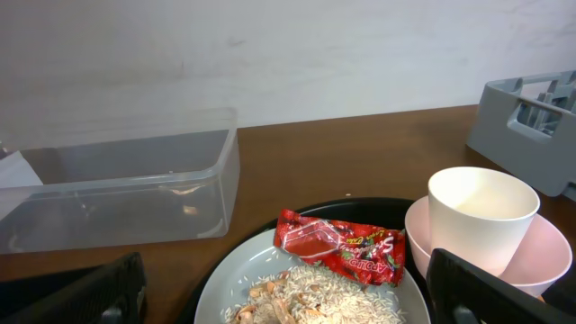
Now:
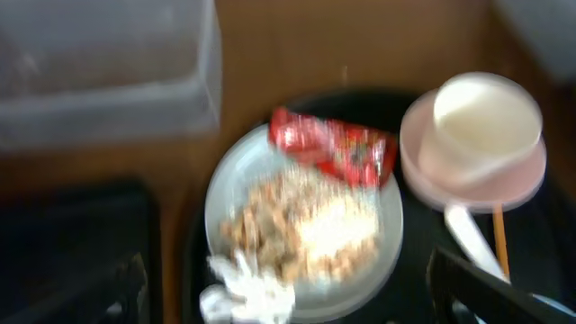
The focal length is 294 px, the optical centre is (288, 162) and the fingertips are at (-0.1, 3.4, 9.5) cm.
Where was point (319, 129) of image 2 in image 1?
[325, 228]
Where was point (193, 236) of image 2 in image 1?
out of view
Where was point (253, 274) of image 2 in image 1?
out of view
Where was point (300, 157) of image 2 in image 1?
[305, 255]
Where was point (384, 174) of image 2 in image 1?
[398, 268]
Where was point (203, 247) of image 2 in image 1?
out of view
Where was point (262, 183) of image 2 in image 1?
[264, 281]
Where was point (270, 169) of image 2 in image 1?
[273, 269]
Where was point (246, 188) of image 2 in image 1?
[246, 289]
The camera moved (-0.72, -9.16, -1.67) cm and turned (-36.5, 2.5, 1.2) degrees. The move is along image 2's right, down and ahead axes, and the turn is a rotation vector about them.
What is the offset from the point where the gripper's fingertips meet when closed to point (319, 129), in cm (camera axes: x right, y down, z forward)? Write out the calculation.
In image 1: (325, 228)
Lens distortion: small
Corrected for the turn = (325, 228) rotated by (36.5, -2.5, -1.2) degrees = (313, 31)
Parallax in y = 31 − 129 = -98 px
Pixels from centre = 31 − 162 = -131 px
Depth = (focal length × move down − pixels from centre × move ahead) / parallax = (294 × (-9.16) − (-131) × (-1.67)) / (-98) = (-2693.04 − 218.77) / (-98) = -2911.81 / (-98) = 29.7 cm
Right of the camera = (x − centre x) × depth / focal length = (319 − 288) × 29.7 / 294 = 3.1 cm
Down from the camera = (y − centre y) × depth / focal length = (129 − 162) × 29.7 / 294 = -3.3 cm
From the fingertips = (right, down, depth) − fingertips = (3.1, -3.3, 29.7) − (-0.1, 3.4, 9.5) = (3.2, -6.7, 20.2) cm
Is that point where the fingertips would close? no
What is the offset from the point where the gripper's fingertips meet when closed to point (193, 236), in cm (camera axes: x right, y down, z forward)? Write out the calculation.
In image 1: out of view, so can't triangulate
Depth by eye ≈ 27.5 cm
Right of the camera = (x − centre x) × depth / focal length = (193 − 288) × 27.5 / 294 = -8.9 cm
Down from the camera = (y − centre y) × depth / focal length = (236 − 162) × 27.5 / 294 = 6.9 cm
From the fingertips = (right, down, depth) − fingertips = (-8.9, 6.9, 27.5) − (-0.1, 3.4, 9.5) = (-8.8, 3.5, 18.0) cm
Is that point where the fingertips would close? no
